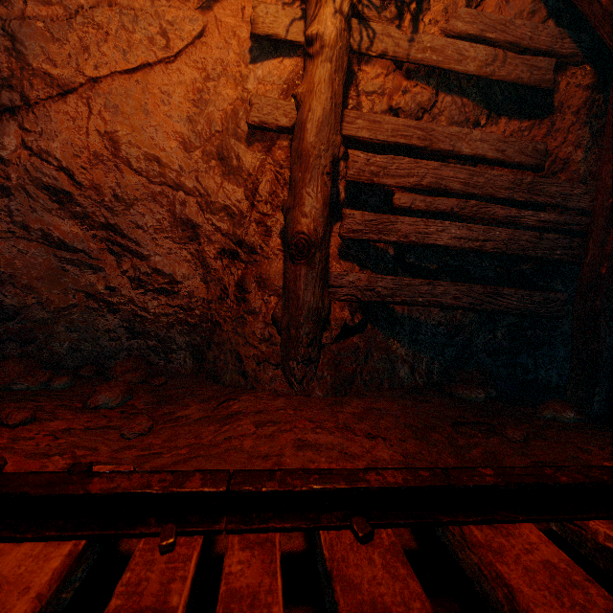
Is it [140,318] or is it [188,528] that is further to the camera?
[140,318]

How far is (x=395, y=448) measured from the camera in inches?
69.1

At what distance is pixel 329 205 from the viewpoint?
2311 mm

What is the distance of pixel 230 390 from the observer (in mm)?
2367

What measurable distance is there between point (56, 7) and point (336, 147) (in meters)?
2.55

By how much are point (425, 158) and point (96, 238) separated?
3.15m

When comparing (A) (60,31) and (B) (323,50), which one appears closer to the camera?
(B) (323,50)

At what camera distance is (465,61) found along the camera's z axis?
8.60 feet

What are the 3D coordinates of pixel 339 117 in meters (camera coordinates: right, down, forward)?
(0.25, -1.41, 2.28)

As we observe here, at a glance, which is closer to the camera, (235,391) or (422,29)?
(235,391)

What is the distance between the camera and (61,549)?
686mm

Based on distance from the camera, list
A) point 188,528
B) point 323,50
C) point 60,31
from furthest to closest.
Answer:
1. point 60,31
2. point 323,50
3. point 188,528

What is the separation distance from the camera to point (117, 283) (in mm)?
2855

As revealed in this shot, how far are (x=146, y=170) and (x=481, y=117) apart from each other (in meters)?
3.17

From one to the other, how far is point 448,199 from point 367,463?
2288mm

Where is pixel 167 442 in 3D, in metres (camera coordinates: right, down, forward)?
(-0.74, 0.72, 1.62)

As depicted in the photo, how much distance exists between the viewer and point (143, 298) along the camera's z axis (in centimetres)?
286

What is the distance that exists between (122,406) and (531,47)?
437cm

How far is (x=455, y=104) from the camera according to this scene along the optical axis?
2.86 metres

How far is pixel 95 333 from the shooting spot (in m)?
2.81

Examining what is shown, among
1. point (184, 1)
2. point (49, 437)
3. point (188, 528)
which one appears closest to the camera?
point (188, 528)

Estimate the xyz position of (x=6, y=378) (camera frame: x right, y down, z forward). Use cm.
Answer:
(-204, 49, 208)

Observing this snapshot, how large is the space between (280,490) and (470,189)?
2885mm
